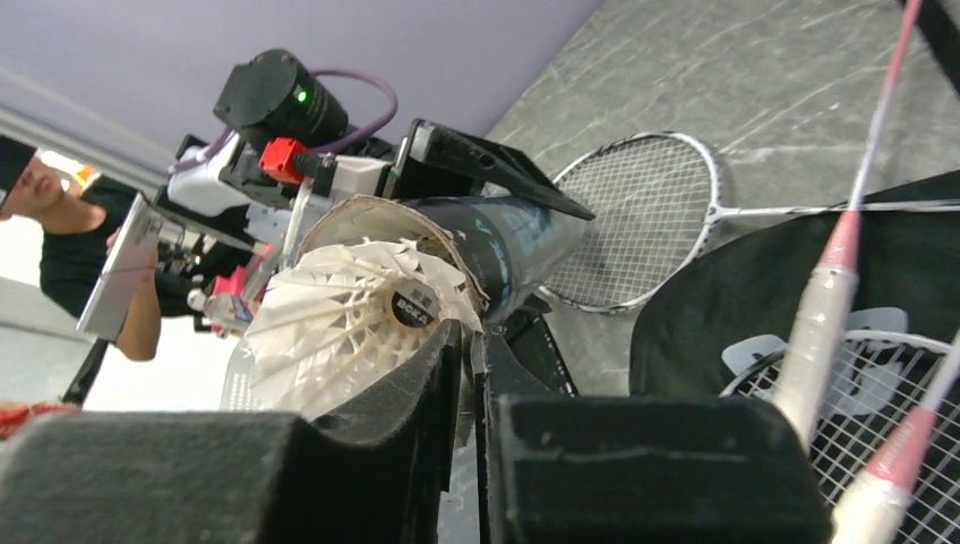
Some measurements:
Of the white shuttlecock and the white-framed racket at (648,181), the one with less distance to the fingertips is the white shuttlecock.
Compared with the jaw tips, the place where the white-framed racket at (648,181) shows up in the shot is higher.
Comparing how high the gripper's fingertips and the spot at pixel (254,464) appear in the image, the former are higher.
